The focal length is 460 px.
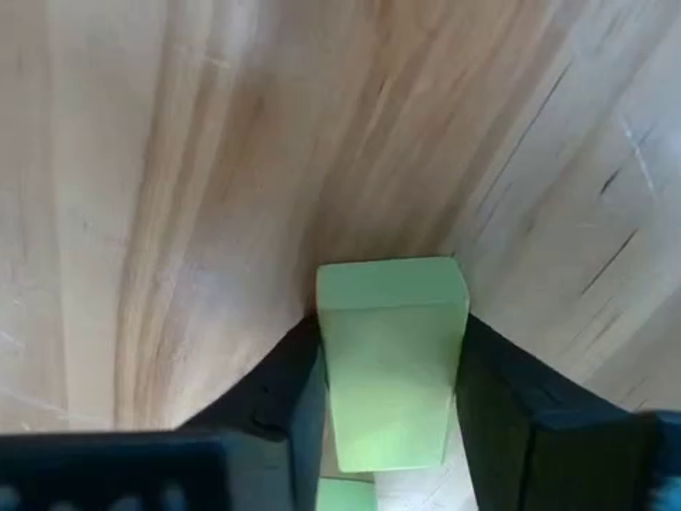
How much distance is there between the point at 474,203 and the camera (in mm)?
88

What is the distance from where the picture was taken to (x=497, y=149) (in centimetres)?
8.2

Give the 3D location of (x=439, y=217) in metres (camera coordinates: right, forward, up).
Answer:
(0.019, 0.090, 0.007)

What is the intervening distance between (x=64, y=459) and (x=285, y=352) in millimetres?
50

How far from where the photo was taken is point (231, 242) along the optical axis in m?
0.092

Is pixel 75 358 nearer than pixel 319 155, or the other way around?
pixel 319 155

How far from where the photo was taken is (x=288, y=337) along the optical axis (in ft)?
0.305

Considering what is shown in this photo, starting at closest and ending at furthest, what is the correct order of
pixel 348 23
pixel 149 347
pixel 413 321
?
pixel 348 23
pixel 413 321
pixel 149 347

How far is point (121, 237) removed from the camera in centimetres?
9.1

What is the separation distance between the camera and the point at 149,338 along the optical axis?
0.360 ft

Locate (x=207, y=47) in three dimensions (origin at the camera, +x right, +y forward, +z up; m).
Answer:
(-0.020, 0.070, 0.032)

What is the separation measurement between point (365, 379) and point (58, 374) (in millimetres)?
80

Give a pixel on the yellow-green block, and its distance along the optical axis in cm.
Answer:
(388, 354), 9.4 cm

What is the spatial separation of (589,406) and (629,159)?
1.83 inches

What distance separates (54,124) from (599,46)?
89mm

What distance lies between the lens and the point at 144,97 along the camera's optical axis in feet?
0.244

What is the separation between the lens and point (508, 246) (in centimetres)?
9.5
